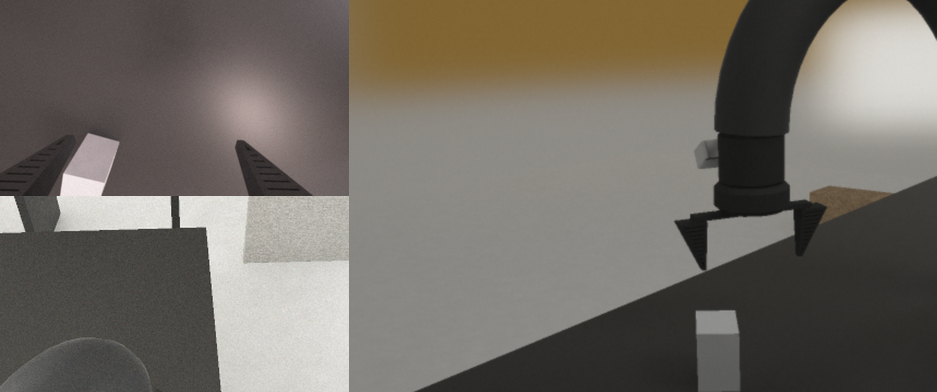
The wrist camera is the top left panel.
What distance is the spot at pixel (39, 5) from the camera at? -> 144 millimetres, roughly.
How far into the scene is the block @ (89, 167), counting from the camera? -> It's roughly 175 millimetres from the lens.
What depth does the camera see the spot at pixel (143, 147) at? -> Its depth is about 218 millimetres.
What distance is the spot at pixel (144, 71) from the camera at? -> 171 millimetres from the camera.
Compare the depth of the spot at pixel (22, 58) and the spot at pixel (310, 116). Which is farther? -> The spot at pixel (310, 116) is deeper.
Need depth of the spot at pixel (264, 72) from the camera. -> That's 172 millimetres.
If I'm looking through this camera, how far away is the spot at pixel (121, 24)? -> Somewhere near 151 millimetres.
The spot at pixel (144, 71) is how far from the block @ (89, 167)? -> Roughly 104 millimetres in a straight line.
